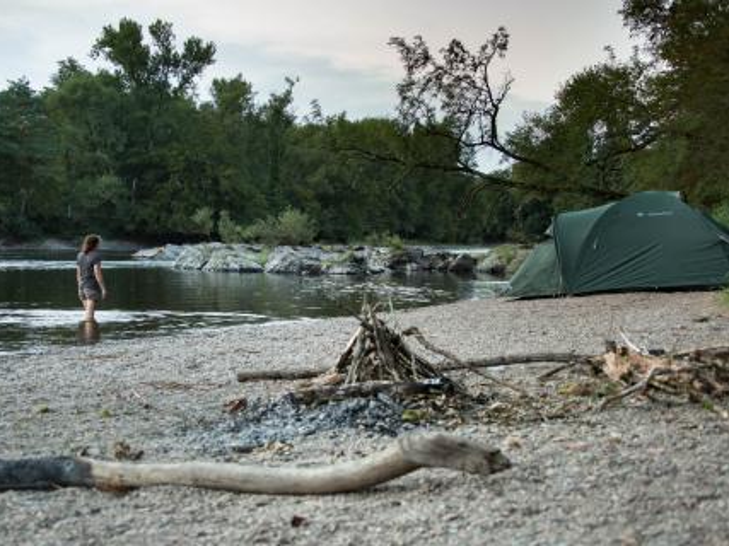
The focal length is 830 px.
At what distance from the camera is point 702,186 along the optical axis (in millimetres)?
28551

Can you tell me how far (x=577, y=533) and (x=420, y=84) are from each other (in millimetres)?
24011

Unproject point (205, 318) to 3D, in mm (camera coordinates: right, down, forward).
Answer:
(-4039, 1152, 21290)

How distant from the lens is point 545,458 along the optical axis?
5.65 meters

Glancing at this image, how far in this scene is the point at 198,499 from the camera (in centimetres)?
530

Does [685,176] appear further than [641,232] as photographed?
Yes

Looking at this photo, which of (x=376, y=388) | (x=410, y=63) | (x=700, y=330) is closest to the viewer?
(x=376, y=388)

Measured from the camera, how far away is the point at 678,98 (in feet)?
90.7

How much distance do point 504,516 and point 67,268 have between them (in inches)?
1675

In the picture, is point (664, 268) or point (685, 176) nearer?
point (664, 268)

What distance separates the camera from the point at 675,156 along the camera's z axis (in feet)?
91.7

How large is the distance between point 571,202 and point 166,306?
48.1 ft

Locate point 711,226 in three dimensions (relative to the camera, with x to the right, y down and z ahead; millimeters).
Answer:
(7437, -1007, 17809)

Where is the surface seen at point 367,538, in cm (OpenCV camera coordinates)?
(2, 142, 445)

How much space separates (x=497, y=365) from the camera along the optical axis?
9481 mm

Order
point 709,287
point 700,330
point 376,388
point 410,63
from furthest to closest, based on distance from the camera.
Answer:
point 410,63 > point 709,287 > point 700,330 > point 376,388

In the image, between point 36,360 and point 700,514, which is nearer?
point 700,514

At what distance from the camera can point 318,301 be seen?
27007mm

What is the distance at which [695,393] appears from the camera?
6789 millimetres

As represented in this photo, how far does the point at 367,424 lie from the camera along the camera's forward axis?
23.1 feet

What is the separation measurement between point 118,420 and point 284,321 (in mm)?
12053

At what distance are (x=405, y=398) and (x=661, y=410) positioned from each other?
7.26ft

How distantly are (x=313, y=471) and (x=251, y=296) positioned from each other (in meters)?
24.0
